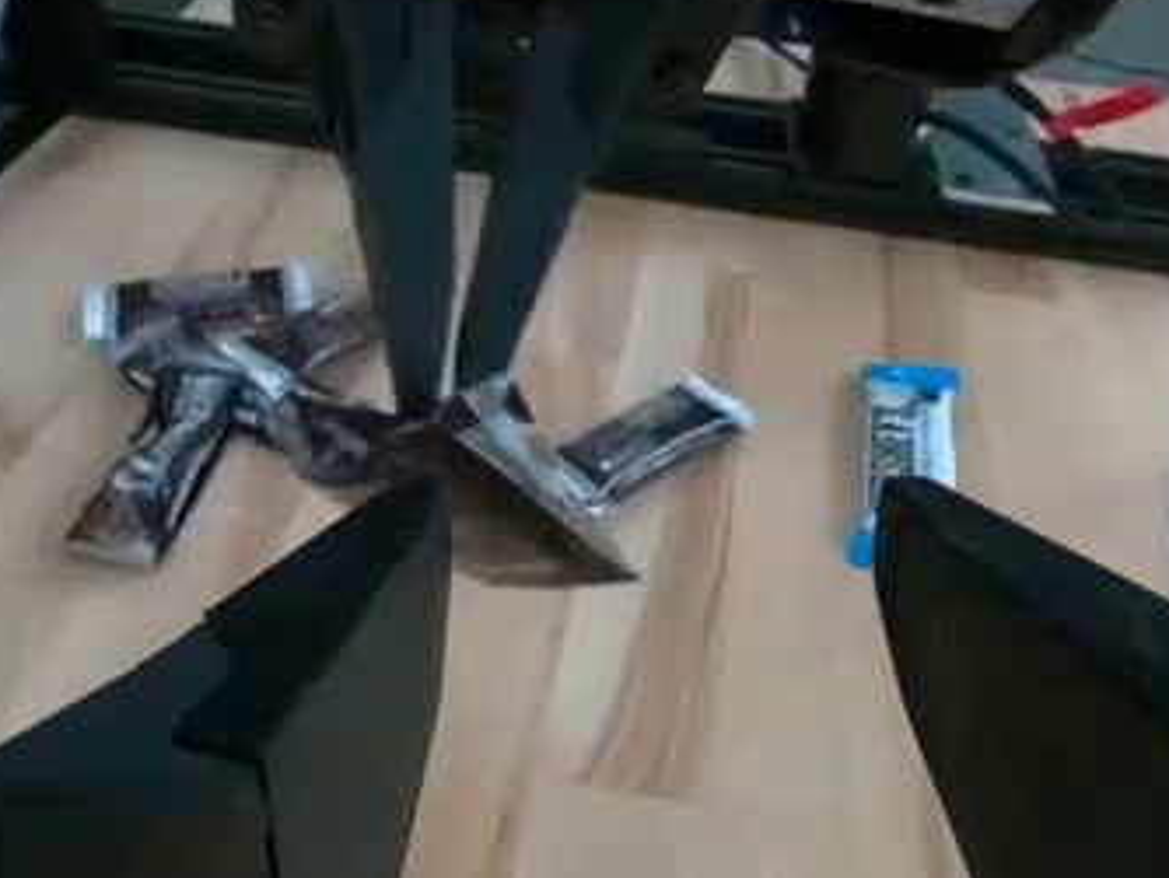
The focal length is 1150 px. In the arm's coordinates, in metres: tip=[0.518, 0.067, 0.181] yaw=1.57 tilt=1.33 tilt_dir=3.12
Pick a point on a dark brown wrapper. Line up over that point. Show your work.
Dark brown wrapper: pixel (127, 522)
Where the gripper would land: below the picture
Offset right in the picture ≈ -0.128 m
Offset up in the picture ≈ 0.157 m
Picture right, in the arm's axes = (cos(yaw), sin(yaw)) = (cos(1.57), sin(1.57)) = (0.001, 1.000)
Picture up, in the arm's axes = (-sin(yaw), cos(yaw)) = (-1.000, 0.001)
Move = offset right × picture right + offset up × picture up = -0.128 × (0.001, 1.000) + 0.157 × (-1.000, 0.001) = (-0.157, -0.128) m
New position = tip + move = (0.518, 0.067) + (-0.157, -0.128) = (0.361, -0.061) m
Distance to move = √((-0.157)² + (-0.128)²) = 0.203 m
Lined up before the move (within 0.02 m)? 0.203 ≥ 0.02, so no
